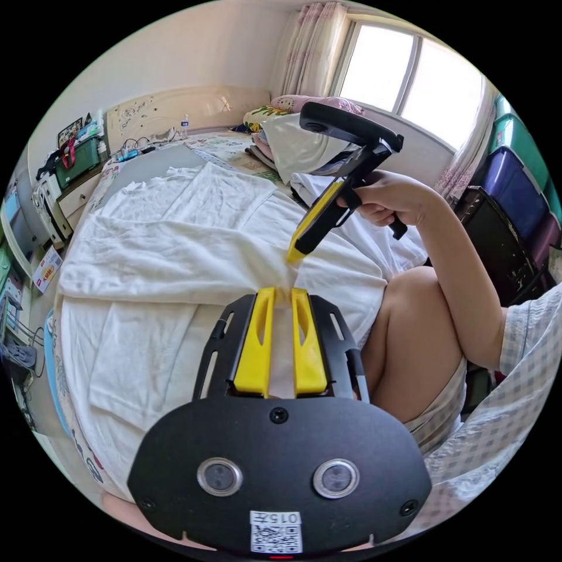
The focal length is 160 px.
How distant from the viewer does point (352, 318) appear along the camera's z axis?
8.89 inches

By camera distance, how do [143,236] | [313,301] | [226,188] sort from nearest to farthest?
[313,301], [143,236], [226,188]

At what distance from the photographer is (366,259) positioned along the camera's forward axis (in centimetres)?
29.1

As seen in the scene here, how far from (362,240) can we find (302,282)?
7.51 inches

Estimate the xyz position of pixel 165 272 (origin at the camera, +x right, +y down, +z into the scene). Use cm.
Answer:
(-16.4, -1.9, 19.3)

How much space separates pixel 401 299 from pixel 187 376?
331mm

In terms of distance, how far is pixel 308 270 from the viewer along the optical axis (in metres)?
0.251

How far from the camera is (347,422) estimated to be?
4.1cm

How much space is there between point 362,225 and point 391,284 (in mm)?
157

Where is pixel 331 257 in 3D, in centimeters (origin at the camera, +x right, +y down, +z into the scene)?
(8.5, -5.0, 28.3)

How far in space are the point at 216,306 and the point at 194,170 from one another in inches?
22.31

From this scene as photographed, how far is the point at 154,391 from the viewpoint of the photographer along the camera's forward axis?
4.58 inches

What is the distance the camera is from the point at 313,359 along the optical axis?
0.071m

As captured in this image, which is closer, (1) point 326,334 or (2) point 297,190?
(1) point 326,334

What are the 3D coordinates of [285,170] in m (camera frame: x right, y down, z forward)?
(0.009, -0.376, 0.454)

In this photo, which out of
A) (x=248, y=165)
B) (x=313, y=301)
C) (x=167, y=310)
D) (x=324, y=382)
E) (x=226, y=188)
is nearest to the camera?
(x=324, y=382)

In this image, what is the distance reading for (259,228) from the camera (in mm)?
281

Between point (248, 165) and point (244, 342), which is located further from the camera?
point (248, 165)

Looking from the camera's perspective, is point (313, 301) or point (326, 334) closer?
point (326, 334)

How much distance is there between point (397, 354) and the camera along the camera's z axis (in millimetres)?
214

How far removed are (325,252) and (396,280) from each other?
15.4cm

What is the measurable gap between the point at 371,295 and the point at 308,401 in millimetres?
257

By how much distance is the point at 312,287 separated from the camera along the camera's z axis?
0.236m
